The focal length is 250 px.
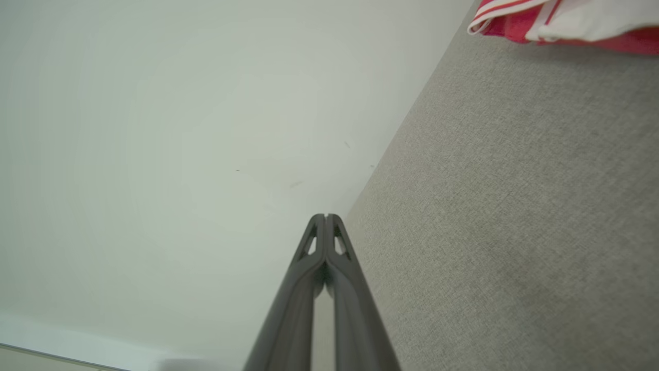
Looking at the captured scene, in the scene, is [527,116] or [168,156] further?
[168,156]

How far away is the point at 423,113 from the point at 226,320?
3.430 ft

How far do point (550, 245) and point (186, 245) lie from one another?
900 millimetres

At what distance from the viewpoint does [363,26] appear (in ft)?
1.704

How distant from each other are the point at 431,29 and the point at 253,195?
0.587m

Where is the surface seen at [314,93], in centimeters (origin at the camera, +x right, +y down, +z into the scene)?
(-3.1, -26.3, 58.7)

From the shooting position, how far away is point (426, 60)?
55.3cm

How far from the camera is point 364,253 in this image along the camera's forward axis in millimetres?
332

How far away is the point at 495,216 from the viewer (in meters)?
0.164

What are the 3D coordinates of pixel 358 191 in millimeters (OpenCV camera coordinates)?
(86, -43, 716)

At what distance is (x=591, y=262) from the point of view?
111 mm

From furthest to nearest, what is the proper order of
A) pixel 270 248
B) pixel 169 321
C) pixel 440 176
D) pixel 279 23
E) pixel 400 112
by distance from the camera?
pixel 169 321, pixel 270 248, pixel 400 112, pixel 279 23, pixel 440 176

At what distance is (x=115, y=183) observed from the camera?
697mm

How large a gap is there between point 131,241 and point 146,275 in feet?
0.478

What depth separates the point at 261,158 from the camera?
2.192 feet

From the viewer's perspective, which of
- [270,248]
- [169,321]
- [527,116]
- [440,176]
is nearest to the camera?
[527,116]

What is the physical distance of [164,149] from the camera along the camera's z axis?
65.1cm

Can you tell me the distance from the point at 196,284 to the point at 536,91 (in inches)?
40.35

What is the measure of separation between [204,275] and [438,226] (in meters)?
0.883

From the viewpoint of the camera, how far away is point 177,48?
0.533 meters

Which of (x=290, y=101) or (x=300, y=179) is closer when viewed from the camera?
(x=290, y=101)

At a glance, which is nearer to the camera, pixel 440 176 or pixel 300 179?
pixel 440 176

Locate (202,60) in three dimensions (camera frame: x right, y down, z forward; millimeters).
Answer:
(-274, -321, 549)
